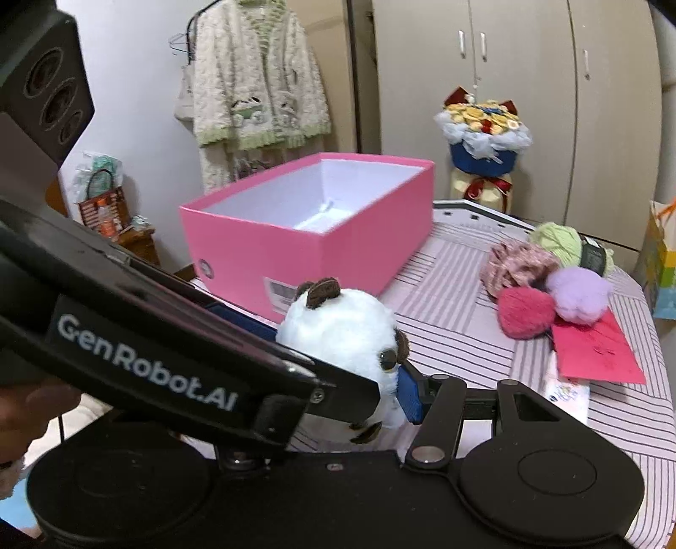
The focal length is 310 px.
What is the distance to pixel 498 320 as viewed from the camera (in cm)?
30.4

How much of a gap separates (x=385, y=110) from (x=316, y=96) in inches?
11.93

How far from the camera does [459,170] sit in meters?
0.851

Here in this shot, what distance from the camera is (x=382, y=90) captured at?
0.982 m

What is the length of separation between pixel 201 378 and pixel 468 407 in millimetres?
85

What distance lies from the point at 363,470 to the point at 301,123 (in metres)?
1.329

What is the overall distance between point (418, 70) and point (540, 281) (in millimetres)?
966

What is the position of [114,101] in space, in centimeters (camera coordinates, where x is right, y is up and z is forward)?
(-104.7, 91.4, 101.9)

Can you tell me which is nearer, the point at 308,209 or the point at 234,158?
the point at 308,209

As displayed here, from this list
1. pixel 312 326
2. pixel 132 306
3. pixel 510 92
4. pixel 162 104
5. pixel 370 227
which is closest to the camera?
pixel 132 306

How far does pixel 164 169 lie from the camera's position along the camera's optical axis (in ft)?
4.563

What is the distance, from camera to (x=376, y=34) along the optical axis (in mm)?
862

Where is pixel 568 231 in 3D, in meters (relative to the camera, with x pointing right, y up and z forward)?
(0.292, 0.076, 0.306)

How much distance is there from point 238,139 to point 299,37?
20.90 inches

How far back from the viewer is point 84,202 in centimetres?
103.6

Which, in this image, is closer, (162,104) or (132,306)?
(132,306)

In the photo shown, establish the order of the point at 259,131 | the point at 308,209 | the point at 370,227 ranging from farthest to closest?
the point at 259,131 → the point at 308,209 → the point at 370,227

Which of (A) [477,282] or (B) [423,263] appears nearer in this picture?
(A) [477,282]

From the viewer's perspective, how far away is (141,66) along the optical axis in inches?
40.65

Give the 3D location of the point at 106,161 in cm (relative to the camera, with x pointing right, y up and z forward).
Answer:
(-101.8, 59.1, 104.8)

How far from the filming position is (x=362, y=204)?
0.524 metres

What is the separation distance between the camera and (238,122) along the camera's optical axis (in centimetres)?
97.5

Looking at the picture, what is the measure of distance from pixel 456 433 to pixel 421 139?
1154mm
